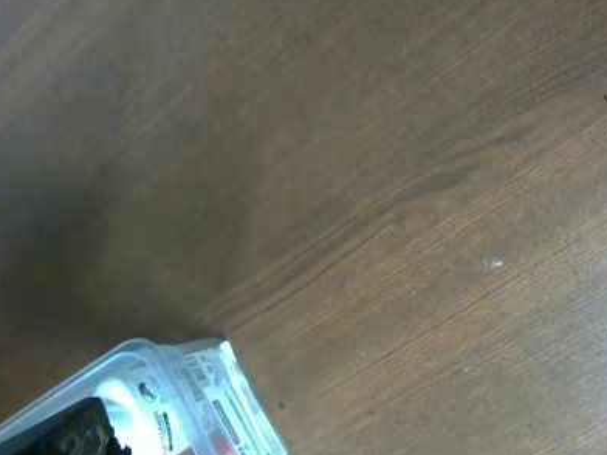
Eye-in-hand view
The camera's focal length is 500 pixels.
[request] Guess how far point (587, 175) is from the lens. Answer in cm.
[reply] 30.2 cm
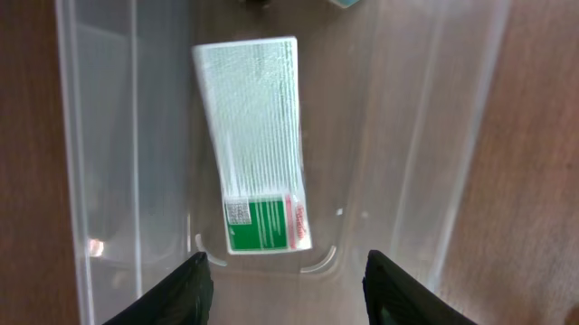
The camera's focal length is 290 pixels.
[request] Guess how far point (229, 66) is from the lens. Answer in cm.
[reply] 15.9 cm
